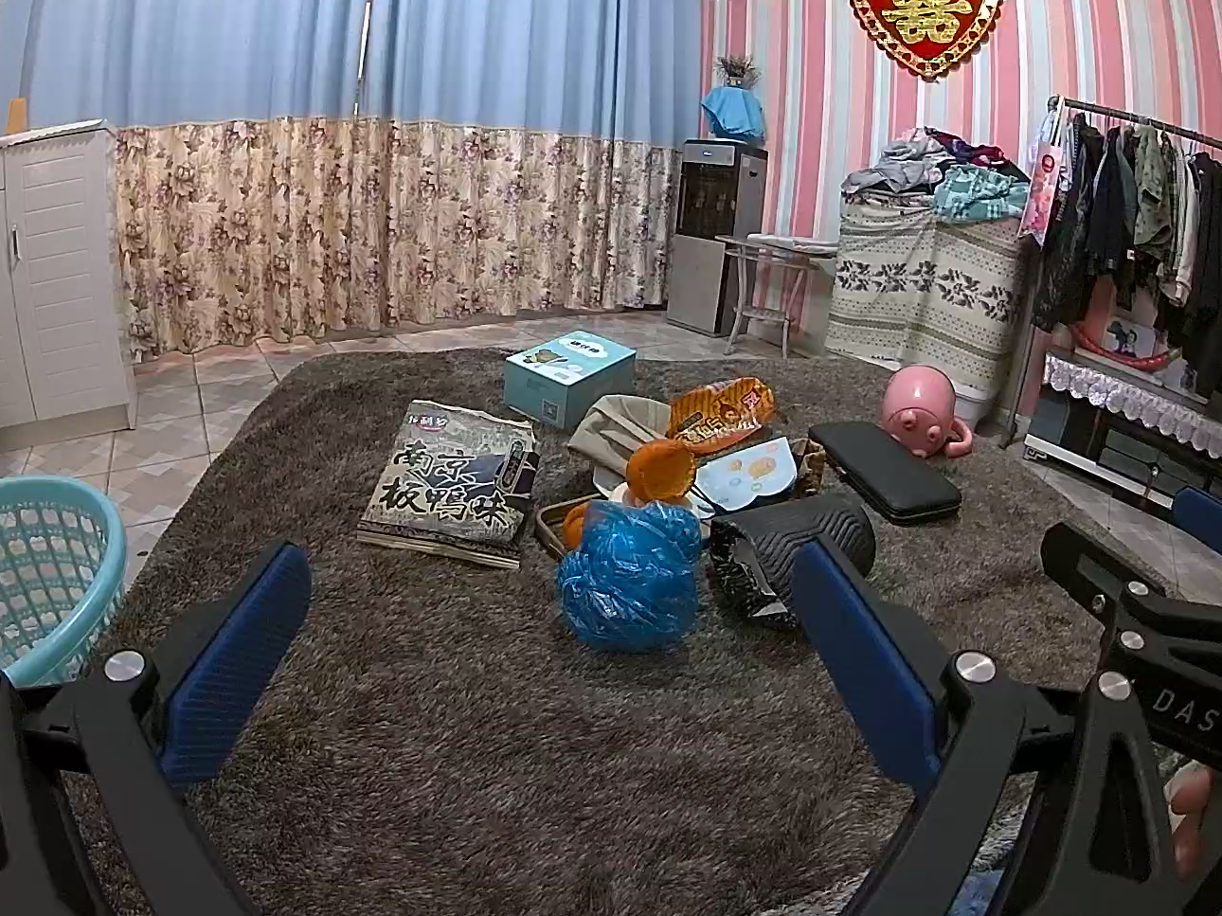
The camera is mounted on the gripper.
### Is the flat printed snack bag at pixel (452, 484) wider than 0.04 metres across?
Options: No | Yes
Yes

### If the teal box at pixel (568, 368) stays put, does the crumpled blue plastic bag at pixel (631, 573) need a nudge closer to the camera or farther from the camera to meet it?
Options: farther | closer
farther

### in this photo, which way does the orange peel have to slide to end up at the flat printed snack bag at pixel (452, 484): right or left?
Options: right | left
left

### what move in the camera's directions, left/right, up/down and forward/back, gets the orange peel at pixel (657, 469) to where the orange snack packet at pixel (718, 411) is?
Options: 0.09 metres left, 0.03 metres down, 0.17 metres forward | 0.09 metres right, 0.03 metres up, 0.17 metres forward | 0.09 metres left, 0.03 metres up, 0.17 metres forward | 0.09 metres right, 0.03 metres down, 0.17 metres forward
0.09 metres right, 0.03 metres up, 0.17 metres forward

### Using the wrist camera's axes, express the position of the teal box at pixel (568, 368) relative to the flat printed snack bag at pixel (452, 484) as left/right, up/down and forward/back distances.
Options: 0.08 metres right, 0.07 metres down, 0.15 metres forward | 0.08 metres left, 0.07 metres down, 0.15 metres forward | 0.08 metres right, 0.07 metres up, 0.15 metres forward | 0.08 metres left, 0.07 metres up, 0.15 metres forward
0.08 metres right, 0.07 metres up, 0.15 metres forward

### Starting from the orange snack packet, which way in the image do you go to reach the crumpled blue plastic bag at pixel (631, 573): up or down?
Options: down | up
down

